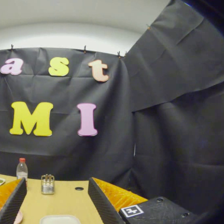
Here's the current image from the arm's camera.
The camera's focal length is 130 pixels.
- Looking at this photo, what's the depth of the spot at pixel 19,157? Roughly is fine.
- 76 centimeters
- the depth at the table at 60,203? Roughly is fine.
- 42 centimeters
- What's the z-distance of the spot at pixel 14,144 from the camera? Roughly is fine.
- 77 centimeters
